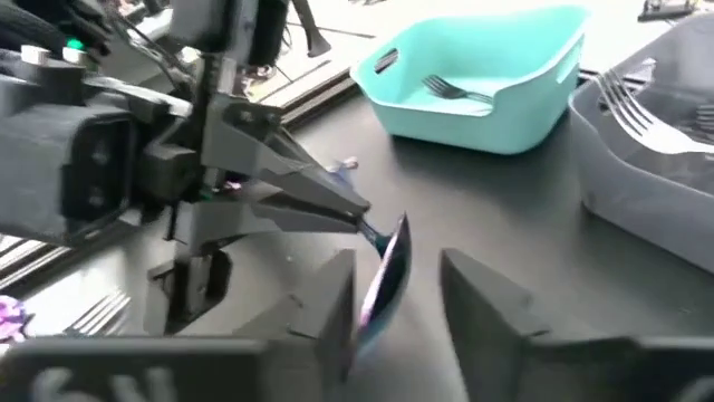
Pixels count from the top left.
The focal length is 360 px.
Prompt: If the photo were rotated 90 degrees clockwise, which would be further right: the dark fork @ [444, 89] or the grey fork @ [100, 323]?
(a) the grey fork (b) the dark fork
Response: b

Prompt: Suppose the image is cut in two down the middle and only the left piece is saved. Is the grey fork @ [100, 323] in the saved piece?
(a) yes (b) no
Response: a

Prompt: After a 180-degree roll of the camera about its lens axis, is the grey fork @ [100, 323] pictured to the right or left of the dark fork @ [444, 89]?
(a) left (b) right
Response: b

Prompt: If each object's y is its pixel distance from the top edge of the image, which is farther from zero, the dark fork @ [444, 89] or the grey fork @ [100, 323]?
(a) the dark fork (b) the grey fork
Response: b

